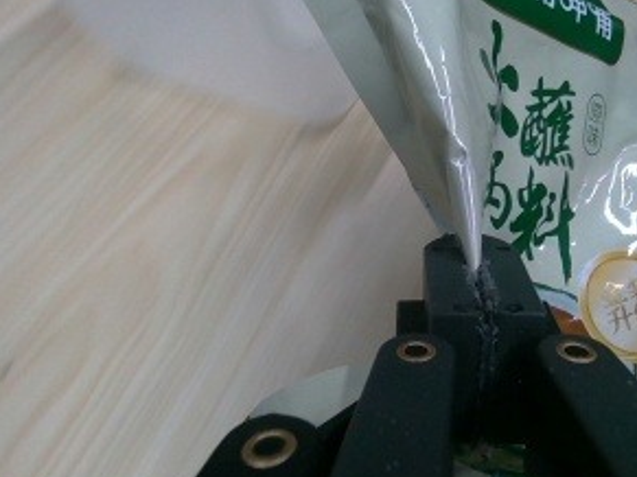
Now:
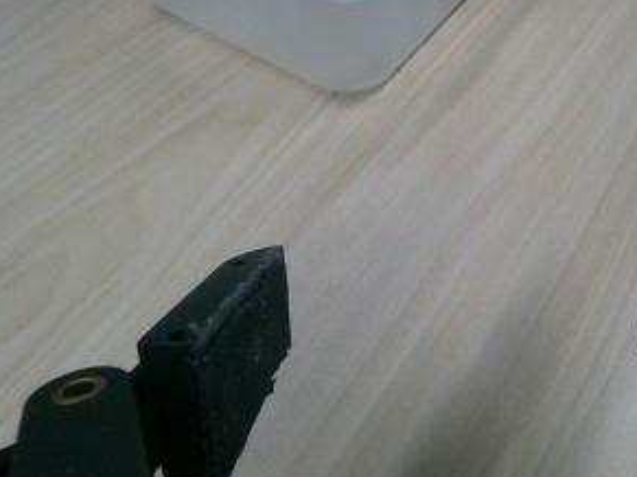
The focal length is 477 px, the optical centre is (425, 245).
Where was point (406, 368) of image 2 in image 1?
hidden
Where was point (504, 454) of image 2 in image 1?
hidden
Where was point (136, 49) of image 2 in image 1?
[107, 110]
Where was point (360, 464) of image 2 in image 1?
hidden
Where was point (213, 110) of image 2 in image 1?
[196, 158]
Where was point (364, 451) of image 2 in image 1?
hidden
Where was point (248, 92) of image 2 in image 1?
[225, 138]
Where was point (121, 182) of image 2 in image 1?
[126, 237]
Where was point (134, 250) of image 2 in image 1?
[155, 296]
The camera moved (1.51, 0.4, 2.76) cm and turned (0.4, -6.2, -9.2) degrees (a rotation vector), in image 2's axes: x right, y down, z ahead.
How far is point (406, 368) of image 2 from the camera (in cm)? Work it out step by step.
Match in image 1: hidden, so can't triangulate
Estimated depth: about 14.6 cm
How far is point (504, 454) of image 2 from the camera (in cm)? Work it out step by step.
Match in image 1: hidden, so can't triangulate
Estimated depth: about 13.5 cm
